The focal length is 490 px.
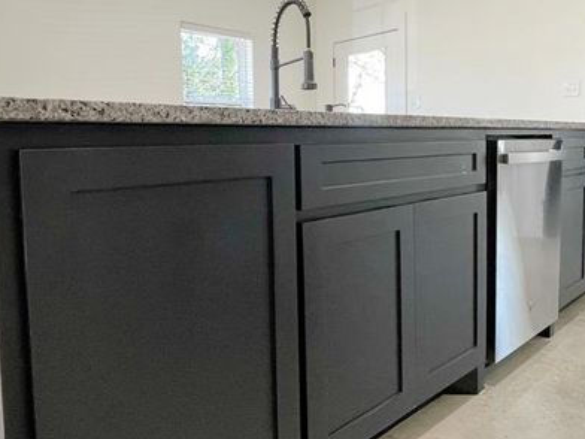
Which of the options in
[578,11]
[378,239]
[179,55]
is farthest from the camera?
[179,55]

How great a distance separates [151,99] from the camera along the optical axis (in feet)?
15.6

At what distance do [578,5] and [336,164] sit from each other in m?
4.10

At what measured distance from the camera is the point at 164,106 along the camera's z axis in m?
0.78

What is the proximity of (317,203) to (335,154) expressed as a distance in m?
0.13

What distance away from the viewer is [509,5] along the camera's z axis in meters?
4.46

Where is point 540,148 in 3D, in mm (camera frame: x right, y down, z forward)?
(975, -287, 1890)

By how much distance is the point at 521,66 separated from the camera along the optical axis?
4.47 metres

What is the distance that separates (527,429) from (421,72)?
442cm

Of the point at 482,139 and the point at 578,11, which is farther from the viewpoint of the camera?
the point at 578,11

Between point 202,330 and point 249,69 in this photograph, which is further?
point 249,69

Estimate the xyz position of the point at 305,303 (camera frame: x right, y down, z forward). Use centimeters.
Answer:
(3, 18, 109)

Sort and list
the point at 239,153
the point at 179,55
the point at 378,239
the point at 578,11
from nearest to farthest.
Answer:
the point at 239,153, the point at 378,239, the point at 578,11, the point at 179,55

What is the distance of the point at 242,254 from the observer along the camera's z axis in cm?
95

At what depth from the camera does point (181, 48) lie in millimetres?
4969

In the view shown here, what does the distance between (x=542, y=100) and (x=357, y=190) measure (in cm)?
396

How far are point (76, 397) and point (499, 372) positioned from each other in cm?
164

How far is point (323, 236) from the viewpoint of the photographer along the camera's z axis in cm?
111

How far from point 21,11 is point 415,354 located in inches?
164

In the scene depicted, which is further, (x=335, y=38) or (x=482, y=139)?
(x=335, y=38)

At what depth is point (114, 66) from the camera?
4.51 m

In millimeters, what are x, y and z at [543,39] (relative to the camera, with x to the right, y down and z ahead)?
(2276, -1643, 4262)

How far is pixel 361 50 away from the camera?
5.78 metres
